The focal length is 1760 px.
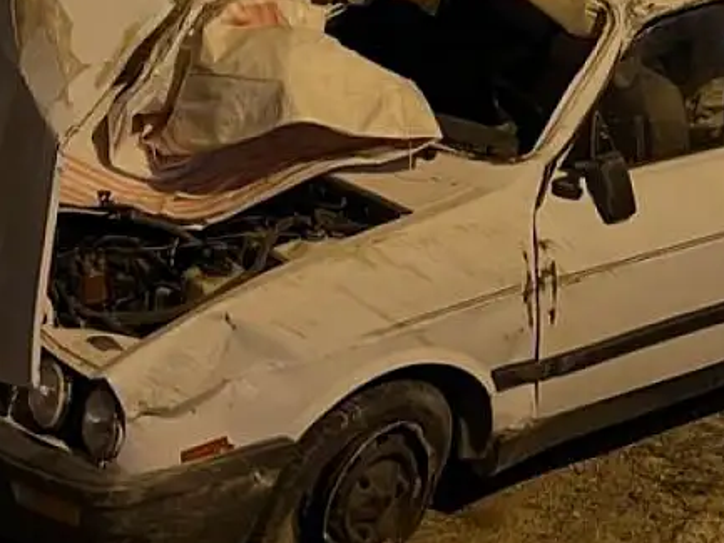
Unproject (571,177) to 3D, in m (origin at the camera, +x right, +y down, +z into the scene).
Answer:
(0.56, -0.25, 4.71)

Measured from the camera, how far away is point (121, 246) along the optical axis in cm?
471

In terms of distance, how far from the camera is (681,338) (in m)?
5.05

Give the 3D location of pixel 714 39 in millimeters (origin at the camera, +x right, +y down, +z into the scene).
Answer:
(1050, -692, 5174)

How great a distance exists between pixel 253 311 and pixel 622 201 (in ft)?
3.82

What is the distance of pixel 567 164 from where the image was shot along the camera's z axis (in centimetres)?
475

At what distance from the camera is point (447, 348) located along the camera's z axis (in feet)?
14.7

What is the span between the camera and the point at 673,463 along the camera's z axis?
5.38 metres

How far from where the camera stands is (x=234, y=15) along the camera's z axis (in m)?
4.99

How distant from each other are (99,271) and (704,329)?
1762mm

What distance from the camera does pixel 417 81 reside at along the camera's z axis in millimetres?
5366

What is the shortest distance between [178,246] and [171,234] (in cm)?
7

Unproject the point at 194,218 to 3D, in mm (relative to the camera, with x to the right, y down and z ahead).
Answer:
(-442, -143, 4728)

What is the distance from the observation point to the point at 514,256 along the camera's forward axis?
456cm

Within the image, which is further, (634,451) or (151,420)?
(634,451)

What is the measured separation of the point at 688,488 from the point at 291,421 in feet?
4.98

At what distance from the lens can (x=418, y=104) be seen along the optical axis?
4737 mm

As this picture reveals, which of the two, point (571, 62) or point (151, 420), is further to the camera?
point (571, 62)

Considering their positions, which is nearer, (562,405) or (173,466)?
(173,466)

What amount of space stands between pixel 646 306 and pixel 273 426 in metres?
1.24

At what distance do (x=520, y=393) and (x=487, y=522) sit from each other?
1.59 ft
